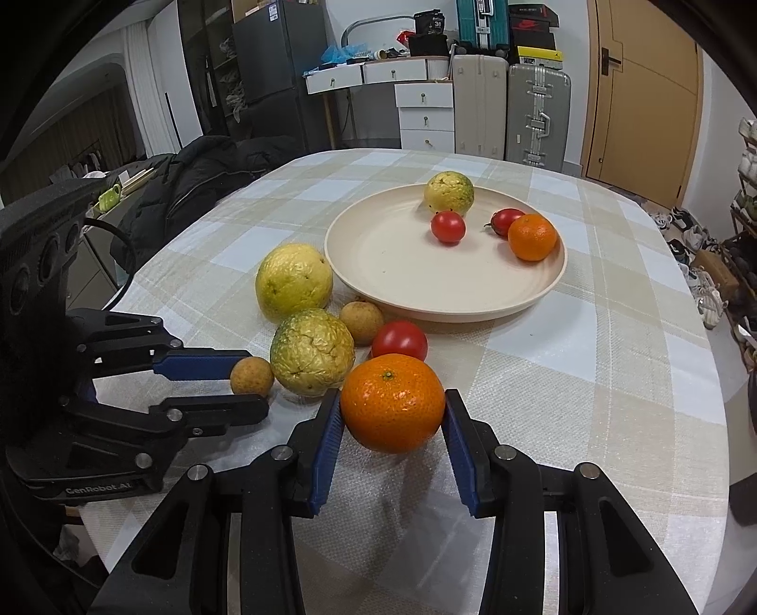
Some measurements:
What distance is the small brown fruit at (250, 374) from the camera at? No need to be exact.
about 0.14 m
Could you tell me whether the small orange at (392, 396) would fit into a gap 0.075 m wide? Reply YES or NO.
YES
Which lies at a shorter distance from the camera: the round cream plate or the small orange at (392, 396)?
the small orange
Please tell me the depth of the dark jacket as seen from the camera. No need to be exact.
about 0.60 m
